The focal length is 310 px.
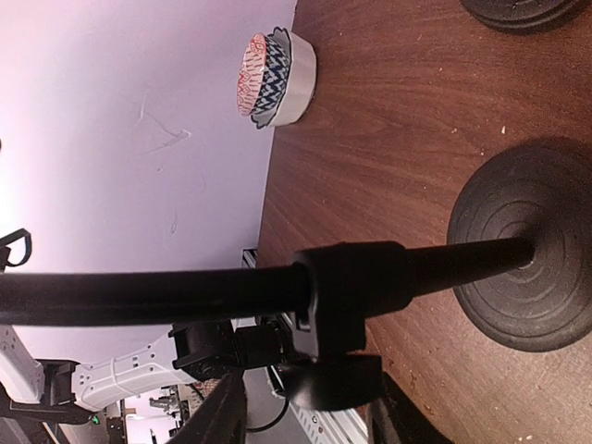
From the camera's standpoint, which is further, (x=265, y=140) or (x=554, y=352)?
(x=265, y=140)

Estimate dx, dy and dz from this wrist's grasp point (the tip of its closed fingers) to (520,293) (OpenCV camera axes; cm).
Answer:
(11.5, -1.6, 4.3)

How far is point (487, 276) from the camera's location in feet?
0.357

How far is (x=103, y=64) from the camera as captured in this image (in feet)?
1.224

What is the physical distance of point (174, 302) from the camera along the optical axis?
61 millimetres

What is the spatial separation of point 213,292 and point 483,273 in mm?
98

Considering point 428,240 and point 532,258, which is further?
point 428,240

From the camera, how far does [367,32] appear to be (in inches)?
10.57

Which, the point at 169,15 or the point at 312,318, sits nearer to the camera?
the point at 312,318

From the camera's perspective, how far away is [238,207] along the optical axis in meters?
0.557

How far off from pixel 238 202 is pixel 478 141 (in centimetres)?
44.0

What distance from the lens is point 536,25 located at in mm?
118

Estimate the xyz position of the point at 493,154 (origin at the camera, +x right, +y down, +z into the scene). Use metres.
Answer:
(0.119, -0.040, 0.166)

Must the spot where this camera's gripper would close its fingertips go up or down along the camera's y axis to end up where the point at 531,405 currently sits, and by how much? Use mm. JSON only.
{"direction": "down", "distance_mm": 56}

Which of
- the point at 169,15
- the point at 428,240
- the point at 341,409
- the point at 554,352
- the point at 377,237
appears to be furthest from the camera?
the point at 169,15

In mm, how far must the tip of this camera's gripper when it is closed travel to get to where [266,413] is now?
510

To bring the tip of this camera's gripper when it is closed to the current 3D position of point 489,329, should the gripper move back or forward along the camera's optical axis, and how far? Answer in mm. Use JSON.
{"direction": "forward", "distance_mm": 61}

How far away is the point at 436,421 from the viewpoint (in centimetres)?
19.2

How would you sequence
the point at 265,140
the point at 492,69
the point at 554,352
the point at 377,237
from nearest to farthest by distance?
the point at 554,352, the point at 492,69, the point at 377,237, the point at 265,140

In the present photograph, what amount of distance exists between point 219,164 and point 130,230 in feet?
0.645

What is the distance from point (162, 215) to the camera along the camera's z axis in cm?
50.7

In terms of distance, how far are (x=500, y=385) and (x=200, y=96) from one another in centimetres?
51.5

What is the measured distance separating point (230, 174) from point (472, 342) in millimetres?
450

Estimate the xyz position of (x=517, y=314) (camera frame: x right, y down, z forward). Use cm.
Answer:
(11.7, 5.1, 13.6)

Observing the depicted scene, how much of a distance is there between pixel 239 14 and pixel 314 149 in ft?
0.927

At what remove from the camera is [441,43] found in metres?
0.193

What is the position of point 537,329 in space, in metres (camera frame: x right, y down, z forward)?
(0.124, 0.057, 0.125)
